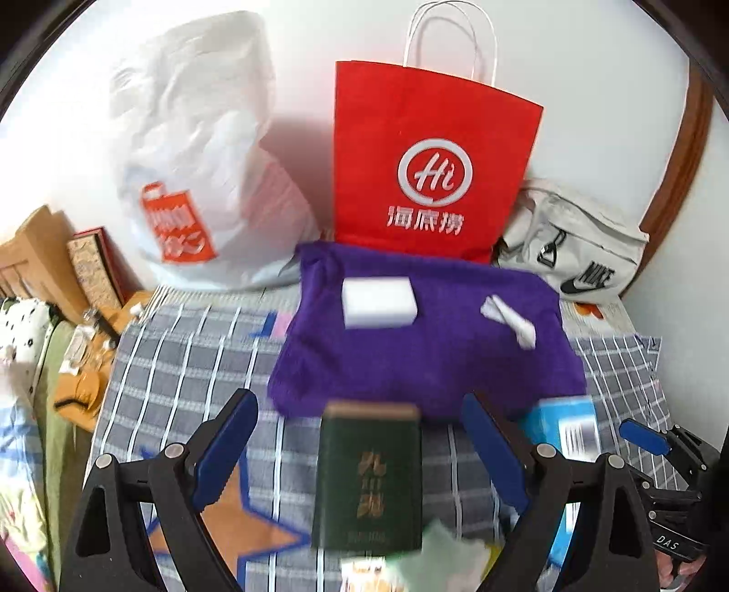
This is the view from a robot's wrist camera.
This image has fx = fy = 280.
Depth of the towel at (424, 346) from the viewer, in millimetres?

316 mm.

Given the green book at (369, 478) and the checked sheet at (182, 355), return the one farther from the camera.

The checked sheet.

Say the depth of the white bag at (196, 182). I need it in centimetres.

19.3 cm.

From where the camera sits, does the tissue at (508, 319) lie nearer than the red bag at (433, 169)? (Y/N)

N.

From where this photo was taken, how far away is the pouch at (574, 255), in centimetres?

32.7 cm.

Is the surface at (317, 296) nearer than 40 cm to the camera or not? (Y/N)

Y.

